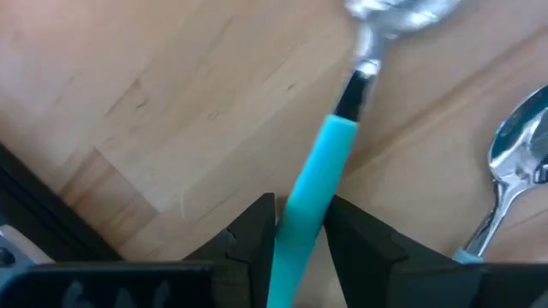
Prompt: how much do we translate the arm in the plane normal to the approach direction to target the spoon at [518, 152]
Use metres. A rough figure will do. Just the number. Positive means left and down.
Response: -0.06, -0.03

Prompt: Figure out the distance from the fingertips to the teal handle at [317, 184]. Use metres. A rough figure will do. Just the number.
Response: 0.02

